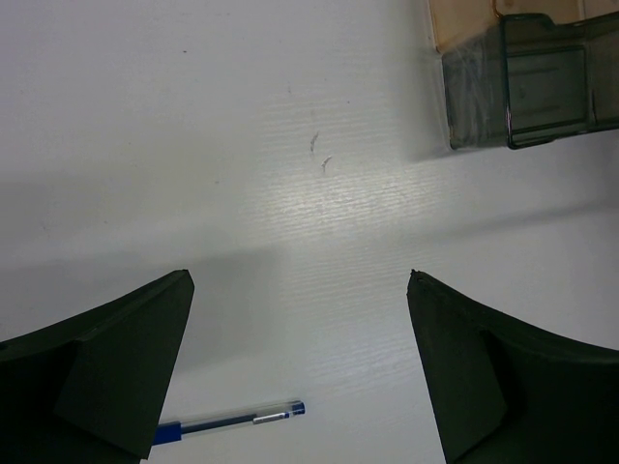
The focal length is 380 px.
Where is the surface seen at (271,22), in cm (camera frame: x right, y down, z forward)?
(-2.8, -14.2, 25.4)

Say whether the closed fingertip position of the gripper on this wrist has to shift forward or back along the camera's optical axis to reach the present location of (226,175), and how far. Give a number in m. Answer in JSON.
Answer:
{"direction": "forward", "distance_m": 0.102}

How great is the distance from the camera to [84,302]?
0.756ft

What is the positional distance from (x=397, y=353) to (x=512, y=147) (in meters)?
0.169

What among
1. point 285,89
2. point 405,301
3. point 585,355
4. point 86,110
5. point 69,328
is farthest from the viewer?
point 405,301

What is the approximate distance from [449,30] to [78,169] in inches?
10.47

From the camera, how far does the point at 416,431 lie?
0.302 m

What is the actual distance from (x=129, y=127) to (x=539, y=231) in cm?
33.1

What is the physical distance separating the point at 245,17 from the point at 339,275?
0.613 feet

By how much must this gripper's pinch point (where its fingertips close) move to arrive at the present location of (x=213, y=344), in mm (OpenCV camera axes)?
(-60, 57, 104)

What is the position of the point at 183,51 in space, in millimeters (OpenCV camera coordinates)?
(-83, -115, 239)

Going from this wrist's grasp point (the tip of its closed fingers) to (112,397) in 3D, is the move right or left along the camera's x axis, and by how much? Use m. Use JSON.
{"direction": "left", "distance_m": 0.043}

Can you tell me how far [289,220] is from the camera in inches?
10.41

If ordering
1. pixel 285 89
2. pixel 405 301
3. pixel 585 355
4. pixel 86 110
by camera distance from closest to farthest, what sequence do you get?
pixel 585 355 < pixel 86 110 < pixel 285 89 < pixel 405 301

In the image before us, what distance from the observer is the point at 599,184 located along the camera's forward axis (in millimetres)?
345

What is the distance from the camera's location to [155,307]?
118mm

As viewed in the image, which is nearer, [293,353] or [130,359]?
[130,359]

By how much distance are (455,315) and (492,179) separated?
0.248m

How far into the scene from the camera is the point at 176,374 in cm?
24.8

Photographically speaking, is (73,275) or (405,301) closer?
(73,275)

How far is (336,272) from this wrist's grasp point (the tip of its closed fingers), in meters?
0.129

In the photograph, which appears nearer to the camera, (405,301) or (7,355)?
(7,355)

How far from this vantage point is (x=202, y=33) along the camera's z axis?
0.242 metres

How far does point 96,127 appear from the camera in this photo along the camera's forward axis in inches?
8.96

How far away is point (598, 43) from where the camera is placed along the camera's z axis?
0.317 metres

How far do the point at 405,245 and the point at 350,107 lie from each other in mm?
110

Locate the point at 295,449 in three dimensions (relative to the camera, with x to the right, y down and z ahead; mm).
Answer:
(-13, 157, 274)
